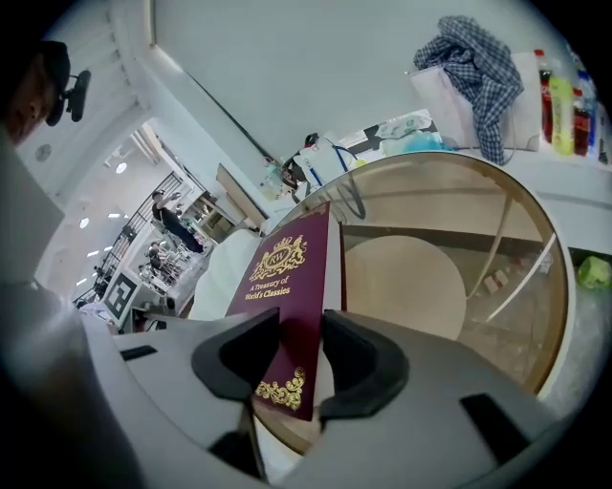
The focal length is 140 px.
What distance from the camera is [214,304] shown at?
2.525 feet

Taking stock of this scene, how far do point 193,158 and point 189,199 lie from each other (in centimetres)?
96.2

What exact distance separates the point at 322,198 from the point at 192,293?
2.249 meters

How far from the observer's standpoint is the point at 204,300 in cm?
77.8

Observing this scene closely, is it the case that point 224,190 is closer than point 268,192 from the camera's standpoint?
No

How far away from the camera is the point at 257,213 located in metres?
1.697

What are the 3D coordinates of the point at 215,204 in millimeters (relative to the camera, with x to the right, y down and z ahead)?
(-1495, -620, 2209)

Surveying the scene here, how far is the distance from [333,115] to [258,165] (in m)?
0.822

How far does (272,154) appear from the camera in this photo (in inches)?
42.52

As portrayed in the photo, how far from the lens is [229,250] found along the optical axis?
735mm

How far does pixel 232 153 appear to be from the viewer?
1.043 meters

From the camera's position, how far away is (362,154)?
66.1 centimetres

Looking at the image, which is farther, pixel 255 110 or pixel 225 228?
pixel 225 228

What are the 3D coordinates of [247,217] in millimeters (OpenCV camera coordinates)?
(-914, -389, 2247)

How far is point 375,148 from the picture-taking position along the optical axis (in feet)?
1.924

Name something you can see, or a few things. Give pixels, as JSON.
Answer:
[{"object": "checked cloth", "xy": [473, 67]}]

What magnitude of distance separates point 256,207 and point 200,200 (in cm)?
137.7

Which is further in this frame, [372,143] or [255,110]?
[255,110]
